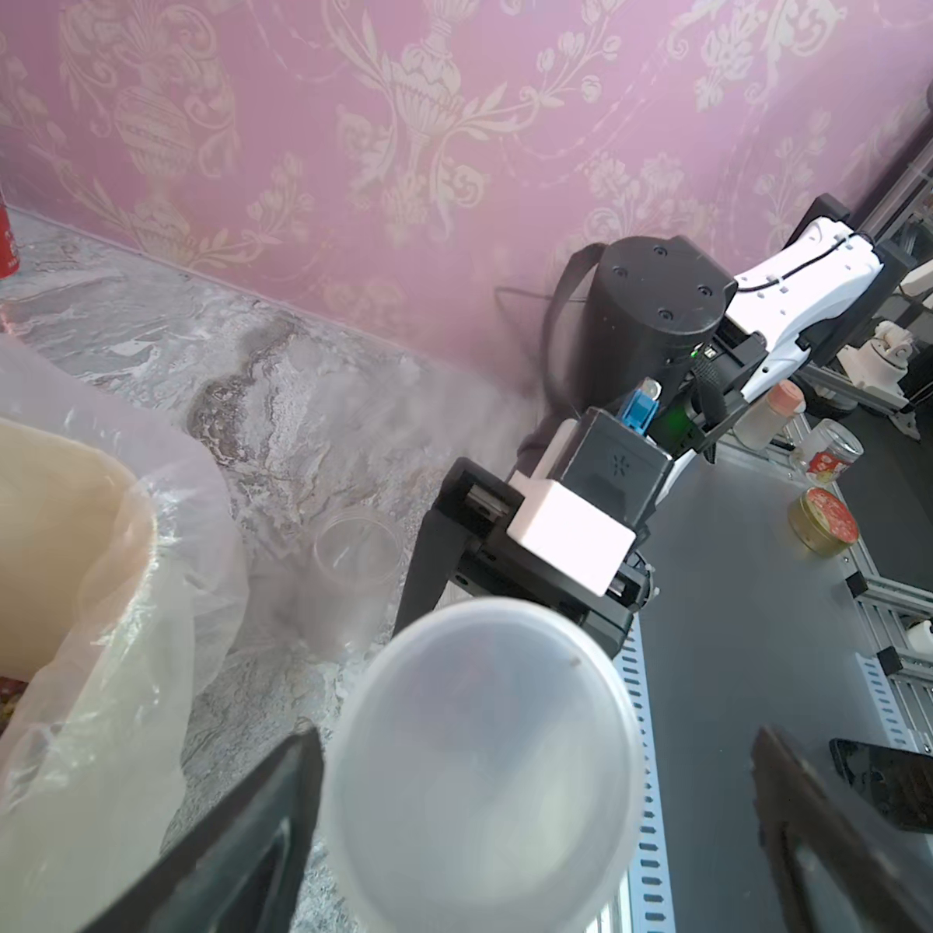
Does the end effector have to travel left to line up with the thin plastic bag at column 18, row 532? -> Yes.
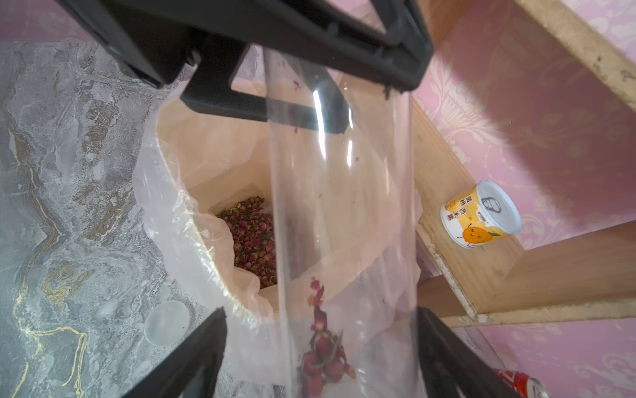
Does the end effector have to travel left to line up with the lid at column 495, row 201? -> No.
